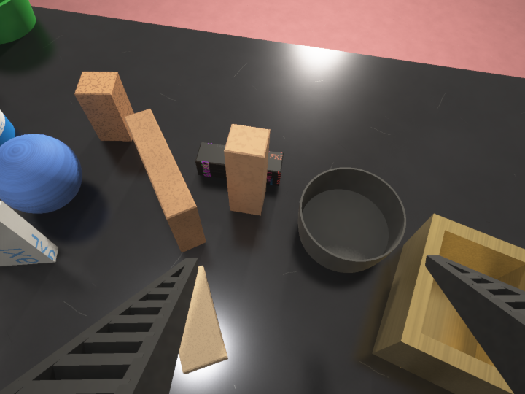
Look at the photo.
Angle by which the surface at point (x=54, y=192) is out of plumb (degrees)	13
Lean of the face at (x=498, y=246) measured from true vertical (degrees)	90
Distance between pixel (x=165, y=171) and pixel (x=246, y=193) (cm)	5.8
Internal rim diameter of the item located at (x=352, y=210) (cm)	7.1
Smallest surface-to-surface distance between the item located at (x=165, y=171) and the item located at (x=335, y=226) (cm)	6.7
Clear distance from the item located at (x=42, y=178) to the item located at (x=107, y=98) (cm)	3.0
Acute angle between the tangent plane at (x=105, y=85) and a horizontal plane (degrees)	0
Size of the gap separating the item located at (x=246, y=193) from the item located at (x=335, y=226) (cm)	2.7
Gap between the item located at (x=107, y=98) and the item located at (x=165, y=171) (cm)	2.6
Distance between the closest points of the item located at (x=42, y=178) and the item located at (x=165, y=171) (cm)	4.2
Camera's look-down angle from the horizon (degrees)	60
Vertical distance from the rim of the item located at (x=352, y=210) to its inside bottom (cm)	2.6
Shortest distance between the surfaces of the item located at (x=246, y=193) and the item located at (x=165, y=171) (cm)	2.7
